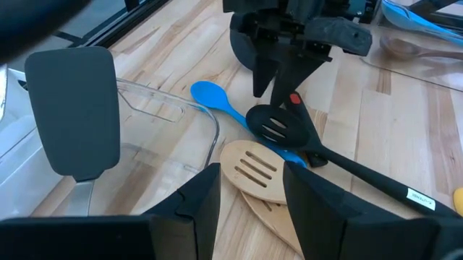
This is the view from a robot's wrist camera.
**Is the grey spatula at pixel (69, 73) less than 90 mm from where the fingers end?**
no

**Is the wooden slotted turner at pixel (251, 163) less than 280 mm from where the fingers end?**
yes

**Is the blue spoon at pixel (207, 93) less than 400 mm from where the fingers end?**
yes

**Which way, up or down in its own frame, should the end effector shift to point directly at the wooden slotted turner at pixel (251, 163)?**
down

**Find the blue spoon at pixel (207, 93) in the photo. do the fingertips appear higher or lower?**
lower

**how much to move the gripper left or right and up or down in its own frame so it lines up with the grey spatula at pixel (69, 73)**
162 mm left / 33 mm up

